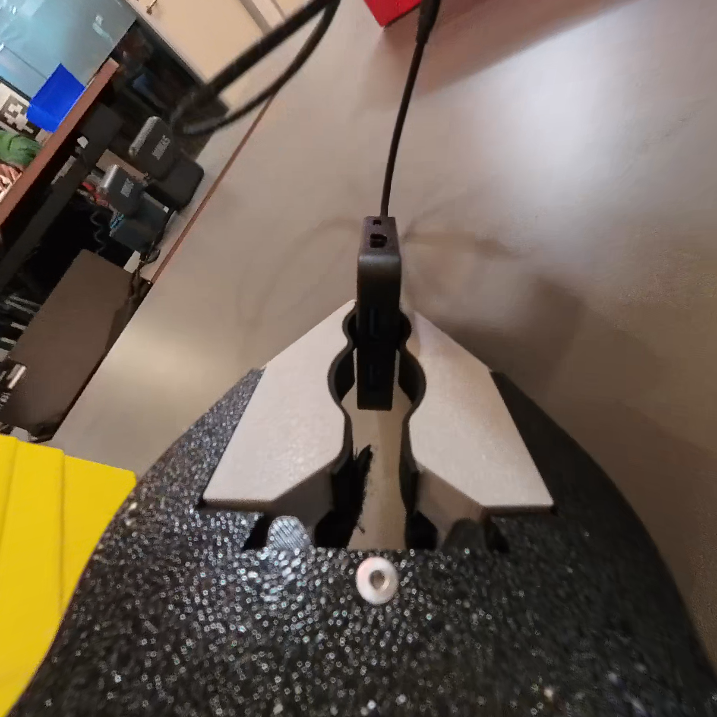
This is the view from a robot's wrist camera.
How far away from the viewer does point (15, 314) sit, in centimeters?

145.6 cm

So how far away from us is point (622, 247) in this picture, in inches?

5.2 in

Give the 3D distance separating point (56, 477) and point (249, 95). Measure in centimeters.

60.4 cm

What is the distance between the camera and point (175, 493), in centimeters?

6.8 cm

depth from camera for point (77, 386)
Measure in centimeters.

51.7 cm

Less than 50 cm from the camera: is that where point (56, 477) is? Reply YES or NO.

YES

